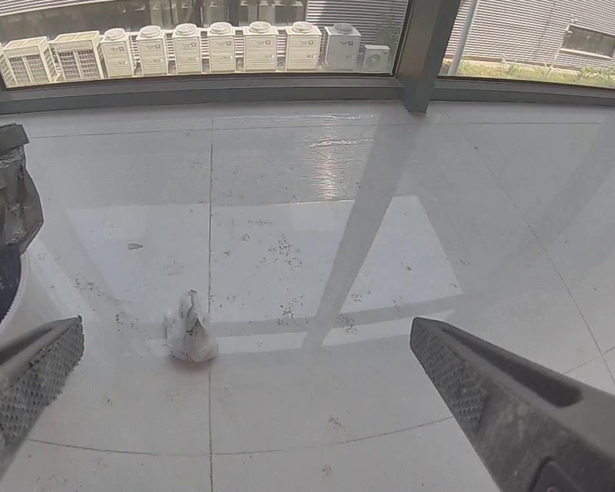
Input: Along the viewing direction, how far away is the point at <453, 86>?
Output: 44.6 in
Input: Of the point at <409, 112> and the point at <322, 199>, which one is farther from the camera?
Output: the point at <409, 112>
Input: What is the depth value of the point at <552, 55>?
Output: 46.4 in
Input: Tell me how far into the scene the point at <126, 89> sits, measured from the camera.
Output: 36.2 in
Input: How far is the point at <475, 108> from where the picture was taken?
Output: 46.7 in
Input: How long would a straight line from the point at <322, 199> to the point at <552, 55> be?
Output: 48.7 in
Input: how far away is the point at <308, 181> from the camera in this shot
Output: 34.1 in
